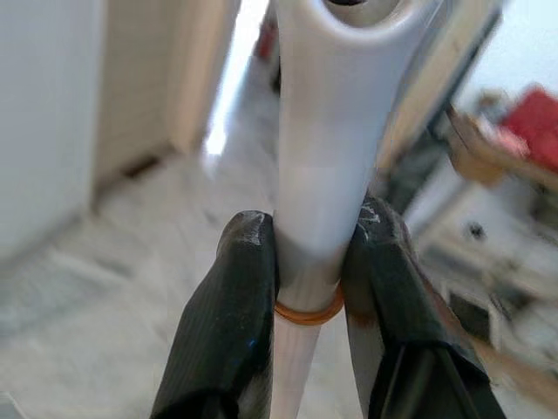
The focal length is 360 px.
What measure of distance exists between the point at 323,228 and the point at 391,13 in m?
0.043

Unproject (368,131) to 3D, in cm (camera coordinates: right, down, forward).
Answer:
(1.6, -1.5, 6.8)

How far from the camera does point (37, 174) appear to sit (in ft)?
2.821

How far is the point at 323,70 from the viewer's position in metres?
0.061

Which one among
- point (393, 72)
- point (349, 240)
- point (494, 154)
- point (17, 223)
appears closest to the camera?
point (393, 72)

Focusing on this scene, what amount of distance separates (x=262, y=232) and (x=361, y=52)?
0.137 feet

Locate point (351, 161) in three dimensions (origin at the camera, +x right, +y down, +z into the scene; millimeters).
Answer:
(14, -10, 70)

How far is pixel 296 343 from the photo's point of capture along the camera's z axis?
0.348ft

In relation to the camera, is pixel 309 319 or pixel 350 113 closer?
pixel 350 113

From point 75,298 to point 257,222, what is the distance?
3.424ft

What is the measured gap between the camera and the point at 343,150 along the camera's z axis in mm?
68

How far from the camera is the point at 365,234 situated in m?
0.079

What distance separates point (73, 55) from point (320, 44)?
98.8cm

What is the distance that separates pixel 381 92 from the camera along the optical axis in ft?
0.209

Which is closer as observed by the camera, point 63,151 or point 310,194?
point 310,194

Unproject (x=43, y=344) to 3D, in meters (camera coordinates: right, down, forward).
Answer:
(-0.572, 0.318, 0.839)

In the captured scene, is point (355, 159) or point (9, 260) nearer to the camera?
point (355, 159)

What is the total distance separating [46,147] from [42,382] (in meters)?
0.544

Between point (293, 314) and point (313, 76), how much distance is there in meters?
0.063

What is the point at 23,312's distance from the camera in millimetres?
869

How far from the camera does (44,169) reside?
875 millimetres

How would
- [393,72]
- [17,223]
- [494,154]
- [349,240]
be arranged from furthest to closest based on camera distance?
[494,154] > [17,223] > [349,240] > [393,72]

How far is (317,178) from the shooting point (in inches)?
2.83
